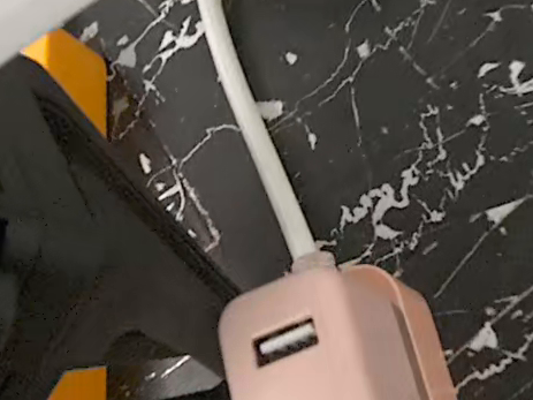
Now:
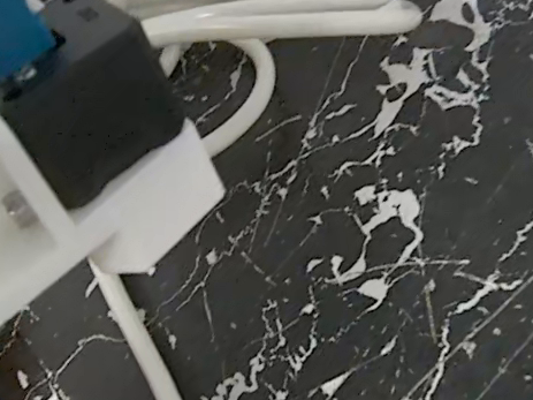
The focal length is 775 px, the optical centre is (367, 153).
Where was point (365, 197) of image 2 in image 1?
out of view
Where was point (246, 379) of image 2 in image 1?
[396, 193]
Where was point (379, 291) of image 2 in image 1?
out of view
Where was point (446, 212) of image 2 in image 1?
out of view
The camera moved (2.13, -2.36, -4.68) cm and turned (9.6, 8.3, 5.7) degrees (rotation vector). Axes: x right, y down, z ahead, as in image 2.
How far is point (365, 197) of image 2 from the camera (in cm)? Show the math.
Match in image 1: out of view, so can't triangulate
Estimated depth ~ 28.8 cm
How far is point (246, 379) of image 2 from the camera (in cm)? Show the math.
Match in image 1: (396, 193)
Lens distortion: small, but non-square pixels can throw off triangulation
Estimated depth ~ 26.7 cm
